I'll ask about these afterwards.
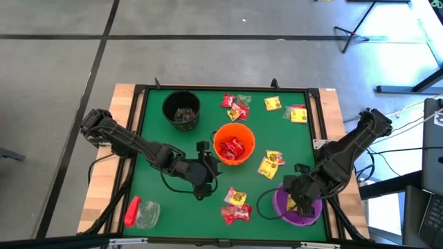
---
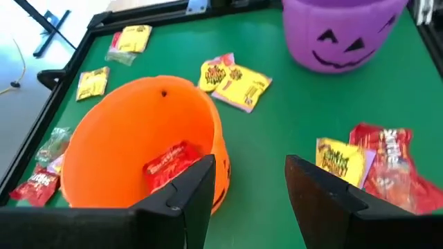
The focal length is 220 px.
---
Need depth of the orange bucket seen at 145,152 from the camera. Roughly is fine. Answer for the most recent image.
The camera is 0.34m from the orange bucket seen at 145,152.
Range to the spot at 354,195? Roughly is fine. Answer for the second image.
It's about 0.07m away.
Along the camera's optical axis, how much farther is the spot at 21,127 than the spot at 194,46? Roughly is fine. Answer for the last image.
That's about 1.32m.
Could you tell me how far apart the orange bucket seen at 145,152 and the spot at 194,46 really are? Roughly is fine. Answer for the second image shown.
Just about 0.27m.
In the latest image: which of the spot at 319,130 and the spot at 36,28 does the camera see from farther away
The spot at 36,28 lies farther out.
